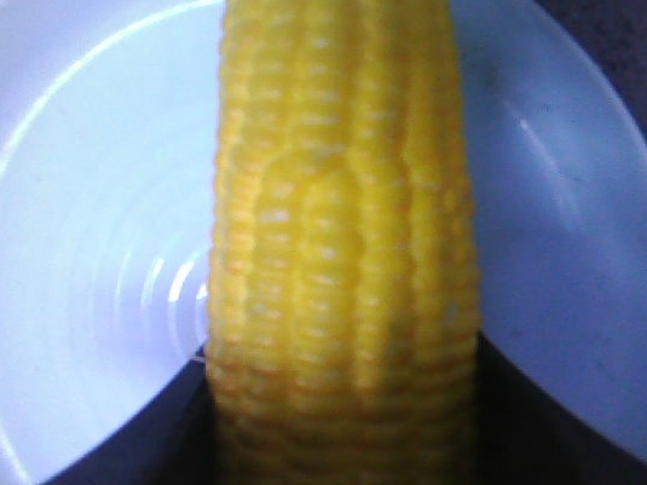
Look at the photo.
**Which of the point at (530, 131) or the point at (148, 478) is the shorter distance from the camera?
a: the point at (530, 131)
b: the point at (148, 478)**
b

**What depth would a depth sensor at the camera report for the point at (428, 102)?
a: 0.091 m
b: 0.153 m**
a

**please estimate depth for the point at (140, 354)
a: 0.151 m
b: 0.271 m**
a

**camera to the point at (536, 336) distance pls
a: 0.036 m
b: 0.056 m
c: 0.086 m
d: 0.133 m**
d

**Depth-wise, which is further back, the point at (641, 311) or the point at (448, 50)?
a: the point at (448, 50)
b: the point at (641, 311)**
b

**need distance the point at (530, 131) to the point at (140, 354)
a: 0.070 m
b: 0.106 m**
b

